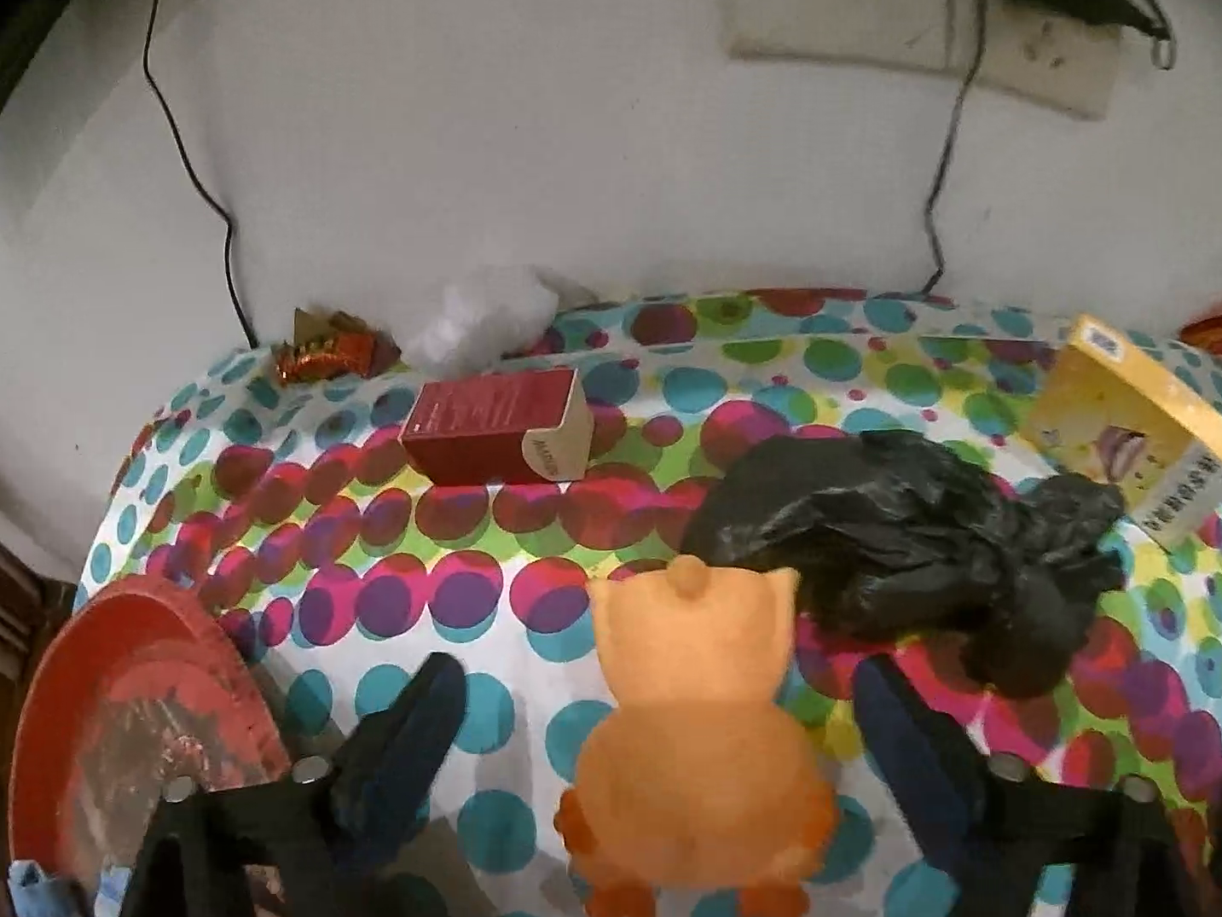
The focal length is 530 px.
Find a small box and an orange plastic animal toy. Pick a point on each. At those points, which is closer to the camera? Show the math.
Small box: at (512, 430), depth ≈ 15.9 cm
Orange plastic animal toy: at (702, 787), depth ≈ 8.7 cm
Comparison: 8.7 < 15.9
Closer to the camera: orange plastic animal toy
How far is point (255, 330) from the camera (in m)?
0.24
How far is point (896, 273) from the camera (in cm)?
21.2
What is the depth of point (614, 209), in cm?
19.7
